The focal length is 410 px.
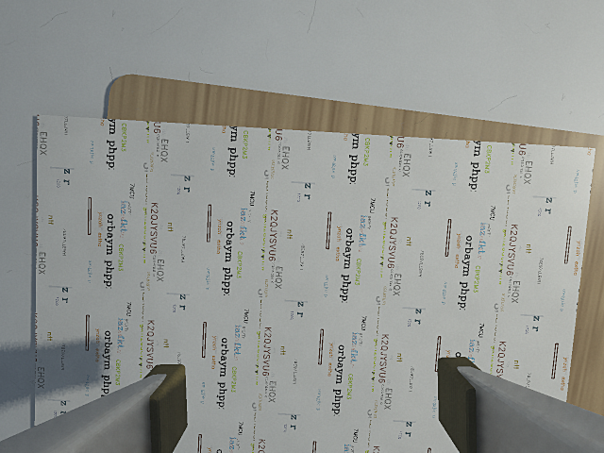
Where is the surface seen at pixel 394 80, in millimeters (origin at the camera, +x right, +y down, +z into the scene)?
(49, -78, 218)

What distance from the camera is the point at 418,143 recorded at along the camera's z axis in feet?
0.71

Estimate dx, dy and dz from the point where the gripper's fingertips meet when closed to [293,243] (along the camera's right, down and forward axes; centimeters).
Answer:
(-0.8, -4.2, 9.6)

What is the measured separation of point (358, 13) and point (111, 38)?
0.13 m

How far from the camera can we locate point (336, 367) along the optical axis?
0.747 feet

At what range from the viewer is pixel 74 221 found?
22.2 cm

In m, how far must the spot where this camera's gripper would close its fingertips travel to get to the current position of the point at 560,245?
0.17

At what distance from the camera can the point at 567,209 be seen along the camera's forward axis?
0.22m

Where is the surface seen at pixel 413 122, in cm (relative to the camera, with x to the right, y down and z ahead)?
(5.9, -5.5, 21.7)

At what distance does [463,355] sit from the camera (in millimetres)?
227

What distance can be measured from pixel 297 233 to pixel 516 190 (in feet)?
0.39

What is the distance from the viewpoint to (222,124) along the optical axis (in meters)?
0.22

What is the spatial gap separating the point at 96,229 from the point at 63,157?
1.66 inches

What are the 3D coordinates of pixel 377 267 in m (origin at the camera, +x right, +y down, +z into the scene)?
(0.041, 0.022, 0.223)

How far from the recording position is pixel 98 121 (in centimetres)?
21.8

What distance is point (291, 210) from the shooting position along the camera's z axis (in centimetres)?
22.1

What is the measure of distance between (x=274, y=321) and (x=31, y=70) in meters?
0.19

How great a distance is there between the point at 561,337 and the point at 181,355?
210 millimetres

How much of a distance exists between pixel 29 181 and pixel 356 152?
17.8 centimetres

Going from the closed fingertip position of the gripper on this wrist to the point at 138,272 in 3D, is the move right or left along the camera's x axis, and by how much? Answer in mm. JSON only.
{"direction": "left", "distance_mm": 93}

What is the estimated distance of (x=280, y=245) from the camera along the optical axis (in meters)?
0.22
